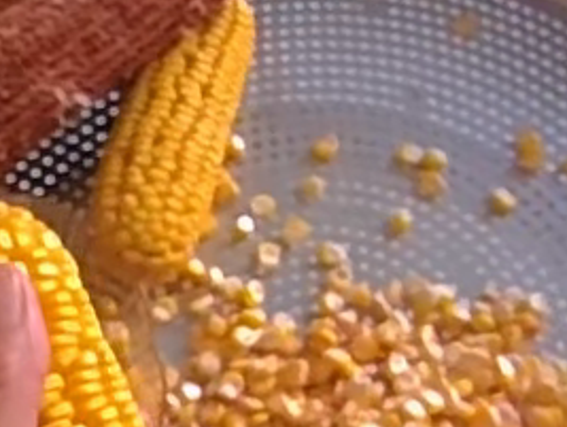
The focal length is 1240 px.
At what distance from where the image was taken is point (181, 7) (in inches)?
19.66

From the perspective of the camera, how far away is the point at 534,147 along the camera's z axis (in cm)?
54.5

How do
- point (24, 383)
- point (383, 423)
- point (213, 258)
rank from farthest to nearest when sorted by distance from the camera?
point (213, 258)
point (383, 423)
point (24, 383)

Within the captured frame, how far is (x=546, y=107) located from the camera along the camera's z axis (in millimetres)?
556

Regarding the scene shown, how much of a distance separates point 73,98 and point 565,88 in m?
0.222

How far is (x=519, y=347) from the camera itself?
0.497 metres

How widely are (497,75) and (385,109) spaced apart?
0.179 ft

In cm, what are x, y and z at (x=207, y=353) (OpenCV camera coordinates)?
(-3.0, 5.5, 49.5)

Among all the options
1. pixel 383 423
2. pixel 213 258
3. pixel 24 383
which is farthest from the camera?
pixel 213 258

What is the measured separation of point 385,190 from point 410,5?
98 millimetres

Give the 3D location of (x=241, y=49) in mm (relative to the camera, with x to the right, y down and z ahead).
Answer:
(-18, -70, 530)

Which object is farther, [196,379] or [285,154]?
[285,154]

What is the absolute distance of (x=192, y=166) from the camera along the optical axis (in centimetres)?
49.9

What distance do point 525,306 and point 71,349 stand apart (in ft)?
0.762

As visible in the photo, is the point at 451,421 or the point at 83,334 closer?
the point at 83,334

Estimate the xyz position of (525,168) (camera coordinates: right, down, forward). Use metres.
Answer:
(0.106, -0.020, 0.543)

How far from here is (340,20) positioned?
0.576 metres

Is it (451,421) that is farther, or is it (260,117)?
(260,117)

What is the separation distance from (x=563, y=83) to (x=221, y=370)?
0.205 m

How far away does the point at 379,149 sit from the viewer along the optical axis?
21.56 inches

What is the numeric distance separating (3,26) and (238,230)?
0.130 meters

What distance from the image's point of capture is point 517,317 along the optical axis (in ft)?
1.664

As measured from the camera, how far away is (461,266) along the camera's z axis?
0.525 m
